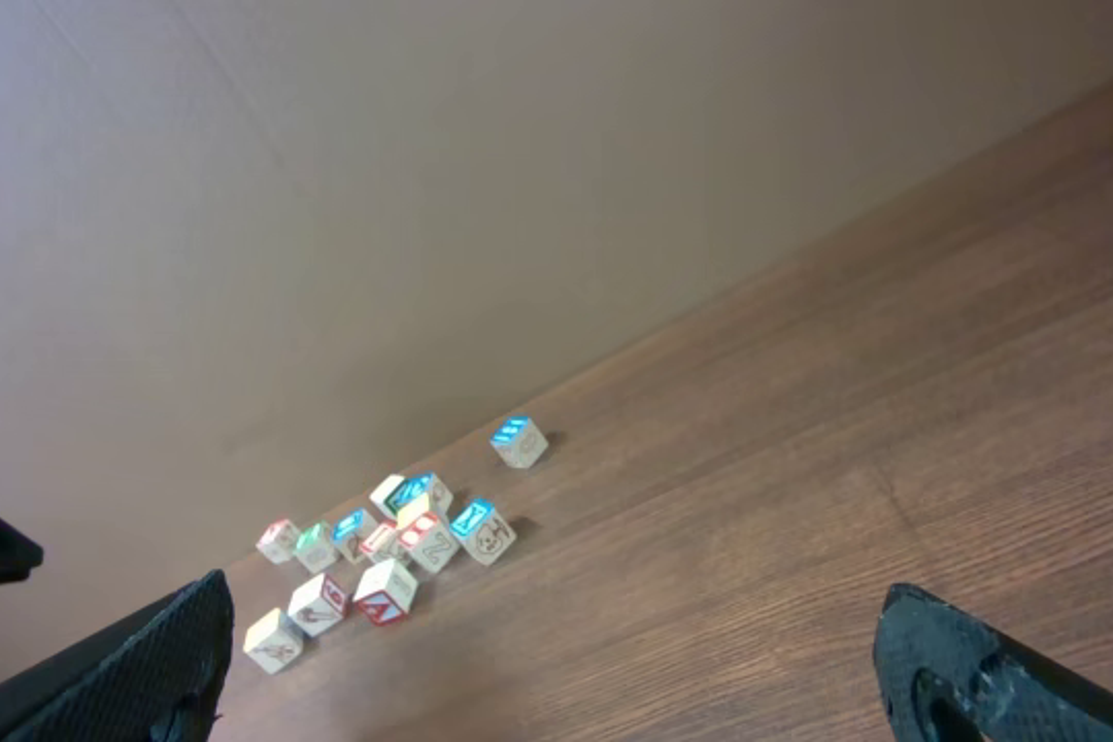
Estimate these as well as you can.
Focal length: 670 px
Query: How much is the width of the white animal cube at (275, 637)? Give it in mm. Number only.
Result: 38
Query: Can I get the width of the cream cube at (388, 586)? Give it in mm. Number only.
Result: 40
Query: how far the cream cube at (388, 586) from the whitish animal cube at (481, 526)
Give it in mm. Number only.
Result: 80
